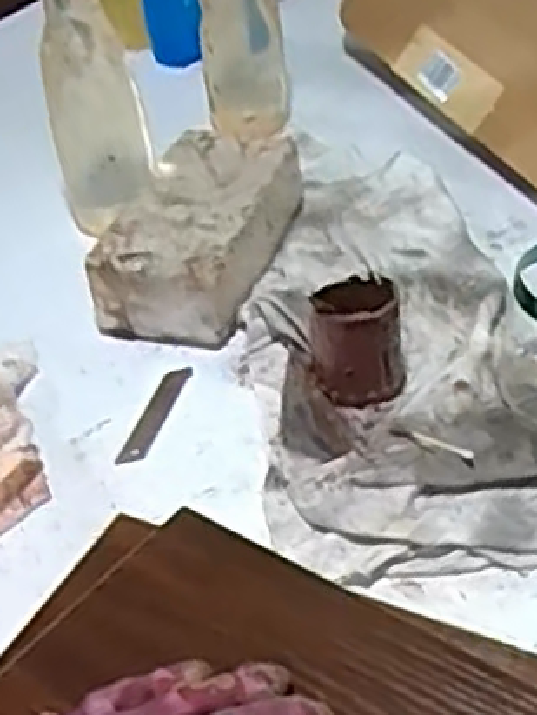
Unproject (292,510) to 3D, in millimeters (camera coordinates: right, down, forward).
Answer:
(15, 95, 643)

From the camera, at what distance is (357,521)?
62.2 centimetres

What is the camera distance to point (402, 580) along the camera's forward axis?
598 millimetres

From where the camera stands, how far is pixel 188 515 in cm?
53.7

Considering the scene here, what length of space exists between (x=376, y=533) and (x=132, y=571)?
16.7 cm

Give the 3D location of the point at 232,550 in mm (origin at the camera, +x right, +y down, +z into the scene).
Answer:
(-18, 96, 513)

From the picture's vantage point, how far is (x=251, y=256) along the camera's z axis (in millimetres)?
830

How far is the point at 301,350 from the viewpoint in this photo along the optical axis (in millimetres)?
768

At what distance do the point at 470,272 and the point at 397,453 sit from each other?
202 mm

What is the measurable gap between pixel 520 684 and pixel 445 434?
0.822 feet

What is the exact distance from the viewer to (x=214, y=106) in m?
1.069

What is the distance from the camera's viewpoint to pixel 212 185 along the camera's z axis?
85.3 cm

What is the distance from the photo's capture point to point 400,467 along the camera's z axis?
0.635m

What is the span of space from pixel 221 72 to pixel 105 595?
2.165ft

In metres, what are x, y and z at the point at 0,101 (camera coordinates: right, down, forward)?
(-0.348, -0.329, 1.448)

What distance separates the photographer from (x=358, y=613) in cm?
46.9

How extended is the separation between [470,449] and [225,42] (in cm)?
52.9
